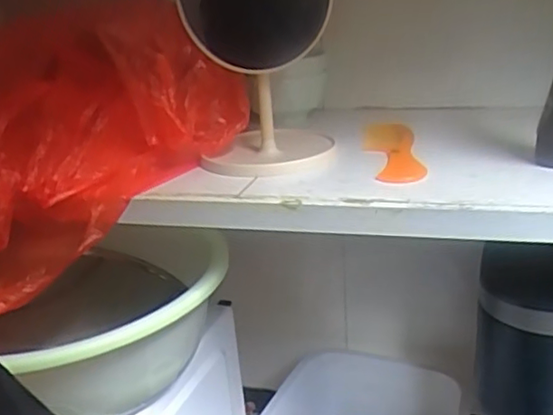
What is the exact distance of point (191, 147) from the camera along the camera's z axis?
1.897 ft

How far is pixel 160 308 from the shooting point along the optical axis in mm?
538

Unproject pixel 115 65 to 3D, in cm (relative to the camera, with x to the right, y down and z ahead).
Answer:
(-13.5, -11.9, 51.9)

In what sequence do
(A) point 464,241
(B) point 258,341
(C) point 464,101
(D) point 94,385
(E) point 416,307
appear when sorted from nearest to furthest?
(A) point 464,241 → (D) point 94,385 → (C) point 464,101 → (E) point 416,307 → (B) point 258,341

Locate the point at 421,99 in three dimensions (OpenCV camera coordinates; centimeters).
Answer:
(14.0, -10.4, 59.8)

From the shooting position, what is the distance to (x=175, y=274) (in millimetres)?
737

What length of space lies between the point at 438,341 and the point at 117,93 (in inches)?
21.41

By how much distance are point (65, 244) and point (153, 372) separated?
0.140m

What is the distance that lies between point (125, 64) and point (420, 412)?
1.965 feet

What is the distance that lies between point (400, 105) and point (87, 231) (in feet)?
1.060

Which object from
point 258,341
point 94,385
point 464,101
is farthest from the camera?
point 258,341

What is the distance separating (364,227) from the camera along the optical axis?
1.516 feet

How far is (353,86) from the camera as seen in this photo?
59.0cm

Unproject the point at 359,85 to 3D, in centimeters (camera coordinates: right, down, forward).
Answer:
(7.9, -11.6, 58.7)

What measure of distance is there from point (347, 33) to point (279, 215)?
147 mm

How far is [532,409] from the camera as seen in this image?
0.583 m

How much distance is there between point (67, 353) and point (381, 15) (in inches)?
13.92

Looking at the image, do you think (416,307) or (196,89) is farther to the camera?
(416,307)

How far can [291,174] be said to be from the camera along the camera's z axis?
530 millimetres

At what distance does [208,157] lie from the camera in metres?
0.578

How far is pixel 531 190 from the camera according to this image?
16.60 inches

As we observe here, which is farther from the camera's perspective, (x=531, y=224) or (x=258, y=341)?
(x=258, y=341)

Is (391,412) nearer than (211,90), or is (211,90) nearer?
(211,90)
